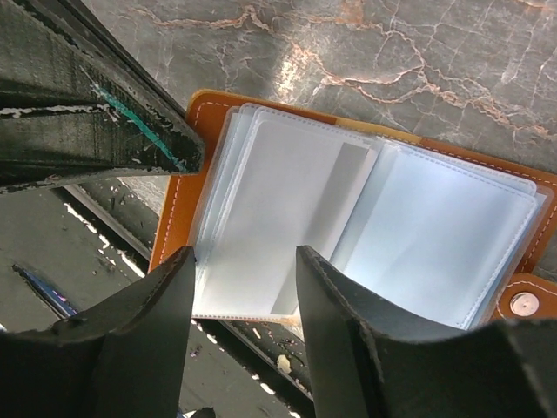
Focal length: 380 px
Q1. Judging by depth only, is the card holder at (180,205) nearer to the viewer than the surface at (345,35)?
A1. Yes

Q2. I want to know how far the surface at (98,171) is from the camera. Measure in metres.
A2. 0.113 m

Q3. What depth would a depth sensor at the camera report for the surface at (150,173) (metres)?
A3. 0.121 m

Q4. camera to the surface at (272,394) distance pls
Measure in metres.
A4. 0.209 m

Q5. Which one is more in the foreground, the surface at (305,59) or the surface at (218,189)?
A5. The surface at (218,189)

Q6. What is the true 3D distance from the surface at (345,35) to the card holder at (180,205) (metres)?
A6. 0.100 m

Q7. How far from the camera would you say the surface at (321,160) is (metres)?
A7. 0.143 m

